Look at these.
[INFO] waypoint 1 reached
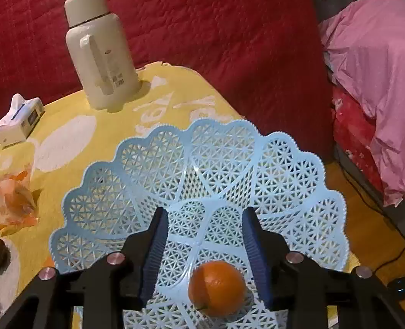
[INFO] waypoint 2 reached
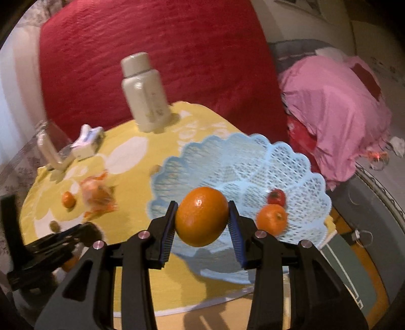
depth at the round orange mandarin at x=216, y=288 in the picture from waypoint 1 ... 0.124 metres.
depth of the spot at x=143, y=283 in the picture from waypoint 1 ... 0.069 metres.
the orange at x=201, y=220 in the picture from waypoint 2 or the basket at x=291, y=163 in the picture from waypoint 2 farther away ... The basket.
